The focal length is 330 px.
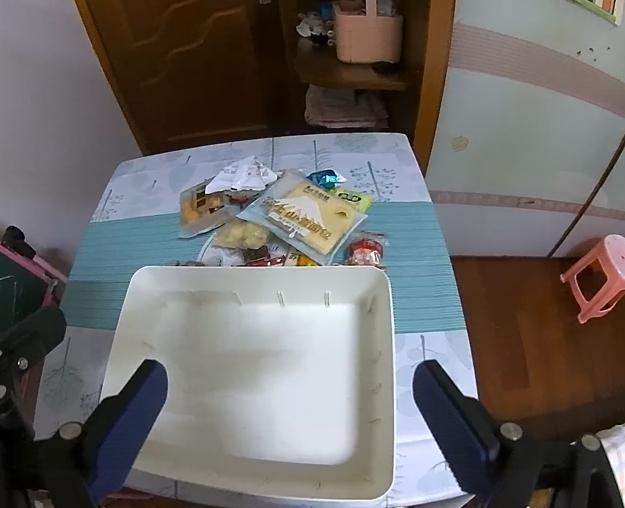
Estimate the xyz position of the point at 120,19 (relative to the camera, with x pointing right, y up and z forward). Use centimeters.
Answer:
(-79.5, 103.5, 93.1)

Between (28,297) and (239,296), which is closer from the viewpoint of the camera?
(239,296)

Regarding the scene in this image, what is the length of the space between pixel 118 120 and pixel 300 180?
1.34 metres

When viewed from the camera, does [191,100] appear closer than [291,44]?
No

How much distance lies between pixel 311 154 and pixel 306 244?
0.26 meters

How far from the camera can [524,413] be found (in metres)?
0.87

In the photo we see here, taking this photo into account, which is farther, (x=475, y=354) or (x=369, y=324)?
(x=475, y=354)

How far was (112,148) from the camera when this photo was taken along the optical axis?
50.48 inches

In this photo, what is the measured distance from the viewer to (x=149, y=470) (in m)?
0.25

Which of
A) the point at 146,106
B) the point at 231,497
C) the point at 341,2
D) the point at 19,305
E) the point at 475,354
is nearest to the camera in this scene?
the point at 231,497

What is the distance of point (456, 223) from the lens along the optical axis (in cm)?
107.7

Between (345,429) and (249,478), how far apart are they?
4.97 inches

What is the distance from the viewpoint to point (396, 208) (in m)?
0.52

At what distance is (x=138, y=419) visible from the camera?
8.2 cm

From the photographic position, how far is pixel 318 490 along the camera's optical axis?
0.899 feet

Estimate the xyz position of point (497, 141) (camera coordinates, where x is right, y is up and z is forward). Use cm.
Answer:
(53.0, 32.3, 77.3)

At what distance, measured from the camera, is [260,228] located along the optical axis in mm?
458

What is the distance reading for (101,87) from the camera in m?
1.12

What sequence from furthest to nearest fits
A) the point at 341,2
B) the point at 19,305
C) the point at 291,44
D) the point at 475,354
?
the point at 291,44, the point at 475,354, the point at 341,2, the point at 19,305

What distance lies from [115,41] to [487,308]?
6.381ft

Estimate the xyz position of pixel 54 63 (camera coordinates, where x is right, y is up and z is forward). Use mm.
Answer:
(-988, 777, 794)

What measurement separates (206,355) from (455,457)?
0.37 m

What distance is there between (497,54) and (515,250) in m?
0.89
